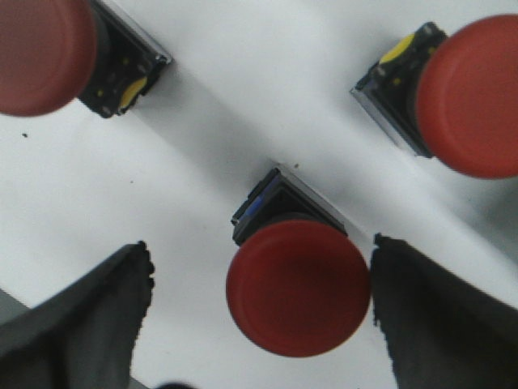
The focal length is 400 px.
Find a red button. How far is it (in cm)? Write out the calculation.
Location: (299, 289)
Endpoints: (227, 288), (369, 288)
Span in pixels = 369 - 227 = 142 px
Actual span ≈ 3.8 cm
Distance from the camera = focal length · actual span / span in pixels = 400 · 3.8 / 142 = 10.7 cm
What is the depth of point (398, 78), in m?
0.127
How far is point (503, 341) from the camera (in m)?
0.063
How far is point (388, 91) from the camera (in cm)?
12.8
